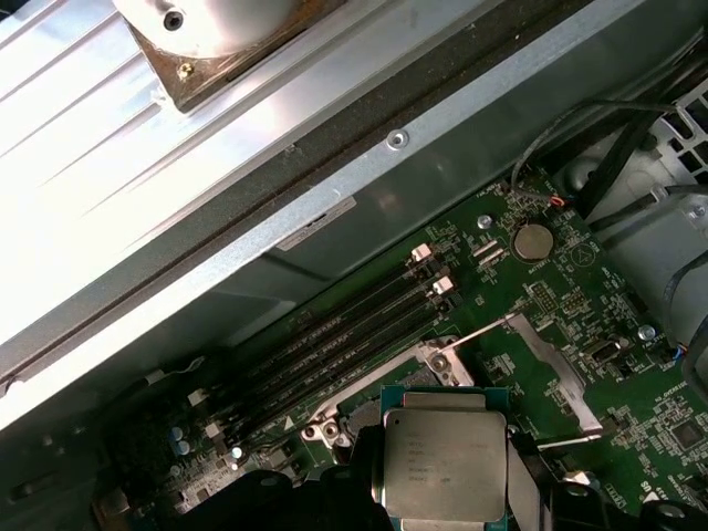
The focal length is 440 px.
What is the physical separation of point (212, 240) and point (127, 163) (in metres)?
0.24

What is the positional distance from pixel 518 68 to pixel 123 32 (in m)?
0.32

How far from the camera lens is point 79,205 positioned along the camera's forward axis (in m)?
0.31

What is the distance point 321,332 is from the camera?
0.25 meters

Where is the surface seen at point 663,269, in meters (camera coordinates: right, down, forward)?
(0.172, -0.003, 0.240)

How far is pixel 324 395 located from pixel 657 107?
0.23 meters

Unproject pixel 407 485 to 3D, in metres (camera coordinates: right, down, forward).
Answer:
(0.019, 0.070, 0.145)

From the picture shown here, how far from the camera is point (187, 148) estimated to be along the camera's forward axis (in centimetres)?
29.8

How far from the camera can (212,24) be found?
0.27 m

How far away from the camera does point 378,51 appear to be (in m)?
0.28

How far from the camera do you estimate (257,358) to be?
0.26 metres

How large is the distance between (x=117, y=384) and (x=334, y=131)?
15.9 centimetres

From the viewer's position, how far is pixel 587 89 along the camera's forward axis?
0.19 meters

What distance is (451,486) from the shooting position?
0.473 feet

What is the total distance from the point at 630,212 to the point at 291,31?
0.774ft

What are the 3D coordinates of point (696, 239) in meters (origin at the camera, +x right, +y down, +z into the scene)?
(0.190, -0.019, 0.239)

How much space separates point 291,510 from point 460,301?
0.514ft

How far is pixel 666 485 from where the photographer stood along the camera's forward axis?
0.22 m

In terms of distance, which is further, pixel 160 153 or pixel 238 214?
pixel 160 153

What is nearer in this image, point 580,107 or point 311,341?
point 580,107

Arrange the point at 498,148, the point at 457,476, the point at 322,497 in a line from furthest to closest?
1. the point at 498,148
2. the point at 457,476
3. the point at 322,497

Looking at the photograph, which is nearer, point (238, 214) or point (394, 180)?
point (238, 214)

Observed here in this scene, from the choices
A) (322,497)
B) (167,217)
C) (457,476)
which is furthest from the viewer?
(167,217)
